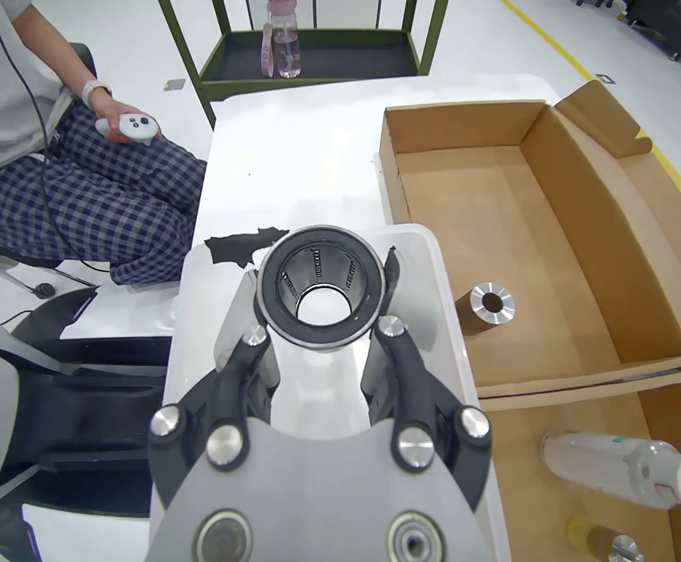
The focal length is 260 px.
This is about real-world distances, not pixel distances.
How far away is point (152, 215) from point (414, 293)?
0.548 meters

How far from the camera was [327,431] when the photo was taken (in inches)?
8.95

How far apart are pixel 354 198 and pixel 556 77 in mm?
2123

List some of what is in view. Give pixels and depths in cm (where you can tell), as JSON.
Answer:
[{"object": "clear bin", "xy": [443, 319]}, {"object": "ringed metal bearing", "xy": [322, 271]}, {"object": "white table", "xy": [297, 158], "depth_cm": 37.3}]

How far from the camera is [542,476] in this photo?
19.7 centimetres

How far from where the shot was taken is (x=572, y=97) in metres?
0.284

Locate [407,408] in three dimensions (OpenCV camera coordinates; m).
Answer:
(0.020, 0.036, 0.065)

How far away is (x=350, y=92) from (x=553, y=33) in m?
2.663

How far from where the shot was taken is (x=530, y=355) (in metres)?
0.237

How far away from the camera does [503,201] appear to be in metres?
0.313

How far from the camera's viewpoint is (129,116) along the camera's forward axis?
1.559 feet

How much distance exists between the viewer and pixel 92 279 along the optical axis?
25.86 inches

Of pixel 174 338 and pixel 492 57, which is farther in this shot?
pixel 492 57

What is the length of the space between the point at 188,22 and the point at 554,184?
9.293 ft

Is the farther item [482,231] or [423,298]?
[482,231]

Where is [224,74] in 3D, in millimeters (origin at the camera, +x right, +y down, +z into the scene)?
(-342, -637, 792)

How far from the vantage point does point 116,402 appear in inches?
20.38

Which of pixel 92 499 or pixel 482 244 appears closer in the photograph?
pixel 482 244
